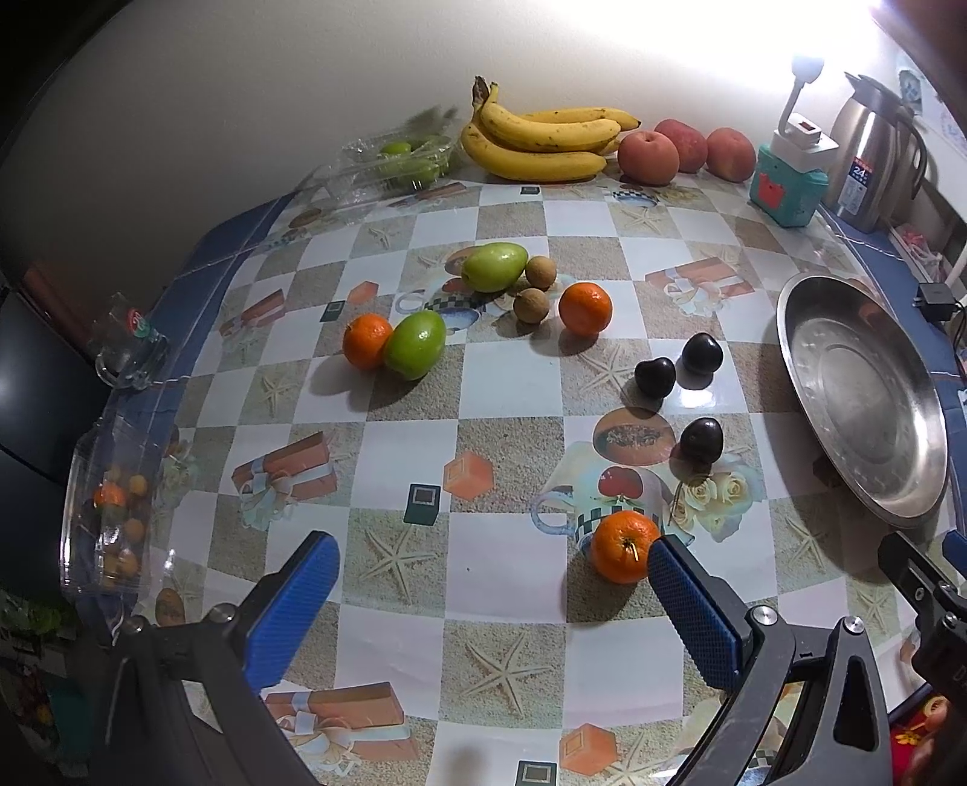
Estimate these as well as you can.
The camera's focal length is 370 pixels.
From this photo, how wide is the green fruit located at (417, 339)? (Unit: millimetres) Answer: 36 millimetres.
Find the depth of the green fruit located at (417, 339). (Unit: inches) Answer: 9.4 inches.
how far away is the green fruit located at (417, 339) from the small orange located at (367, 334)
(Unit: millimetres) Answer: 39 millimetres.
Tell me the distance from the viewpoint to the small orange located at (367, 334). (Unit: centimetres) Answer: 24.5 centimetres.
